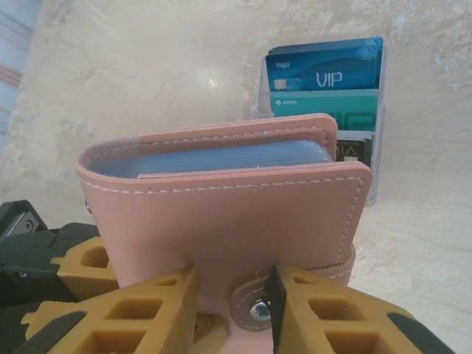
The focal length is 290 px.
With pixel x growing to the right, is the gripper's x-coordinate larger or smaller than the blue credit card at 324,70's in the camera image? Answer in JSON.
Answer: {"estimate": "smaller"}
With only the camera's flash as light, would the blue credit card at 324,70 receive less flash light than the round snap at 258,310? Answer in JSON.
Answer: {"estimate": "yes"}
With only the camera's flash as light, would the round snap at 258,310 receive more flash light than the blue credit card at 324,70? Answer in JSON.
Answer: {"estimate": "yes"}
